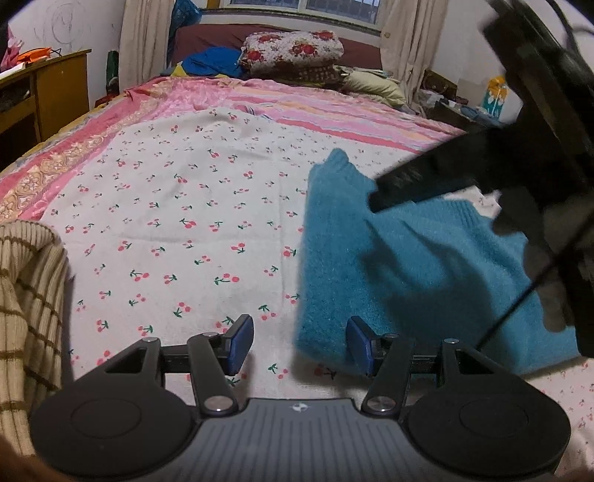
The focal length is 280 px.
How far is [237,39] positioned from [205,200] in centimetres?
195.6

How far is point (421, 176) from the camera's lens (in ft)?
0.430

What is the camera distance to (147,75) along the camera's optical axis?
1.510 metres

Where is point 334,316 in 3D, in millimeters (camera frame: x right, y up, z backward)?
(21, -36, -165)

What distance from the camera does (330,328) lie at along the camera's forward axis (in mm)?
161

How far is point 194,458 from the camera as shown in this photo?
0.041 meters

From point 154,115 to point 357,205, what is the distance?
0.565 m

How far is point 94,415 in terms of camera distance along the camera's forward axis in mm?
44

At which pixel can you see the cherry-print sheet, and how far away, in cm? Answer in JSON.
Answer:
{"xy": [178, 222], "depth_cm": 26.4}

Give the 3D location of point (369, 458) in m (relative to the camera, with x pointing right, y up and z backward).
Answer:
(0.014, -0.039, -0.043)

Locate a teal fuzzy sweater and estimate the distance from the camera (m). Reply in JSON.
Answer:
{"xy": [401, 267], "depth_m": 0.216}

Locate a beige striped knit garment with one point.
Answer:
[26, 315]

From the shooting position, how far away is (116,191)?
294mm

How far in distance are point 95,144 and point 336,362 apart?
0.559 metres

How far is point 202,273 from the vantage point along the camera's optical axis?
0.714 feet

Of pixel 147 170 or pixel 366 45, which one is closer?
pixel 147 170

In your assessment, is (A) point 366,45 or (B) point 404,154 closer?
(B) point 404,154

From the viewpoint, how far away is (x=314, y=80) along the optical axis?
4.826ft

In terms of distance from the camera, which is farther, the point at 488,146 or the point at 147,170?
the point at 147,170

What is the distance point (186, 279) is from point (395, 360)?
177 millimetres
